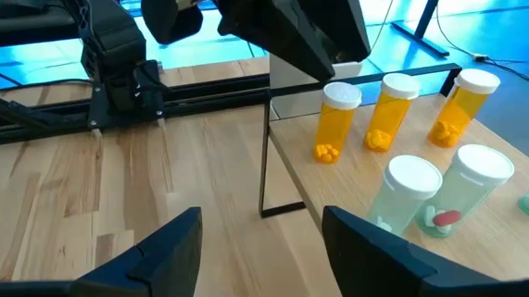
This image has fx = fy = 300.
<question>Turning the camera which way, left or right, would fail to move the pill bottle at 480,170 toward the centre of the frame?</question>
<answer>left</answer>
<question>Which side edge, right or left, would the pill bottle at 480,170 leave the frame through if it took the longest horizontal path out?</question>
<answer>left</answer>
